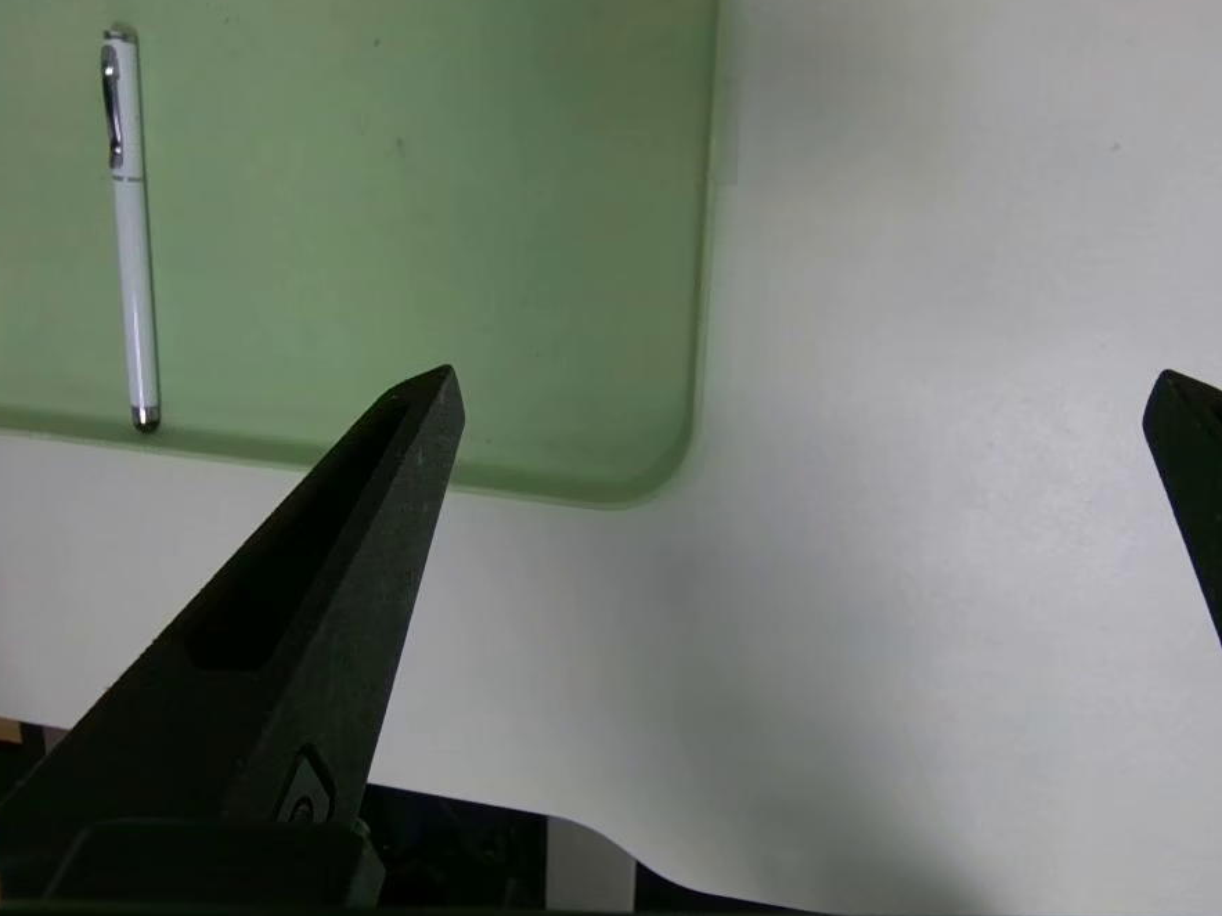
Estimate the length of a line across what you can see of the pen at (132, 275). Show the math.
Real size: about 14.0 cm
Opposite edges: (117, 26), (143, 432)
Apparent size = sqrt((143 - 117)^2 + (432 - 26)^2) = 407 px
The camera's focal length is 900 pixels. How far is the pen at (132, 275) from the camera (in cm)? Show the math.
Depth = focal length * real size / apparent size = 900 * 14.0 / 407 = 31.0 cm
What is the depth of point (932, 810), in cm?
33.0
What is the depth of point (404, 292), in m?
0.312
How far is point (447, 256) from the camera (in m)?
0.308
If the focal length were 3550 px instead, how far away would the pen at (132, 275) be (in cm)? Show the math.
Depth = focal length * real size / apparent size = 3550 * 14.0 / 407 = 122.1 cm
